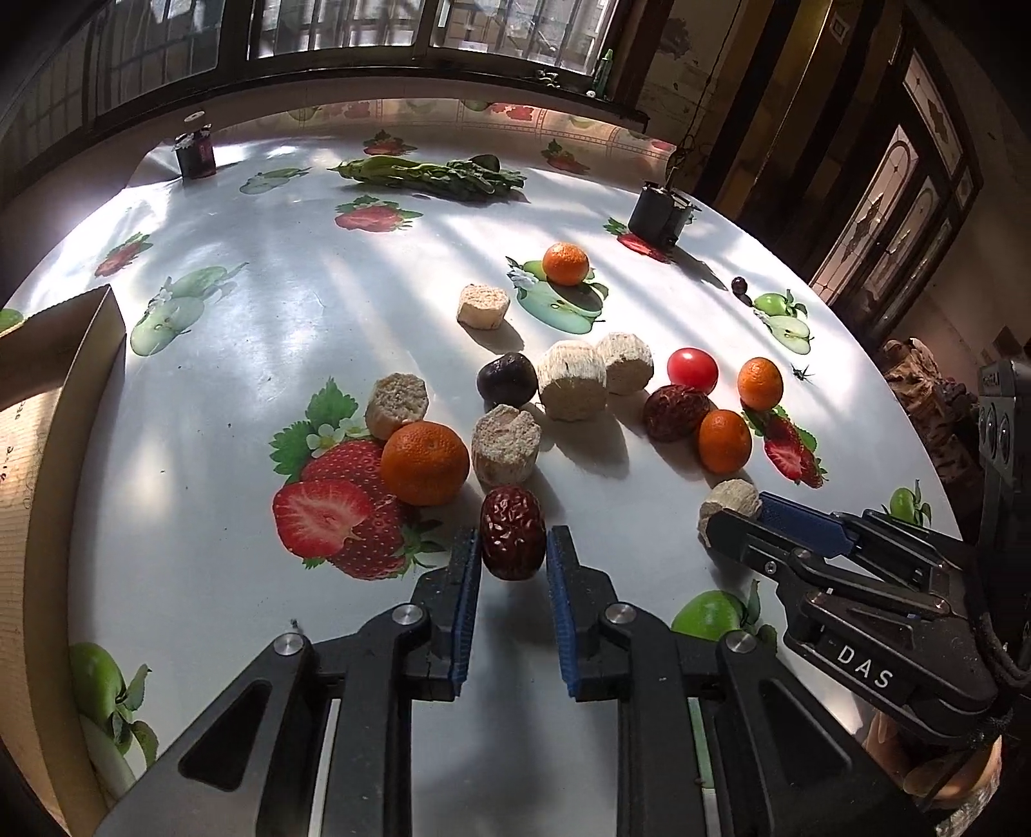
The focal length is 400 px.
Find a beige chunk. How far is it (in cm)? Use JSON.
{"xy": [399, 399], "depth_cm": 14.9}
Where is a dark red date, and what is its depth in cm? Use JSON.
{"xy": [510, 512], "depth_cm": 11.6}
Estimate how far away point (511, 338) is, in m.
0.217
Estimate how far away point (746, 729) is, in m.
0.041
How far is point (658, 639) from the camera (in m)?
0.067
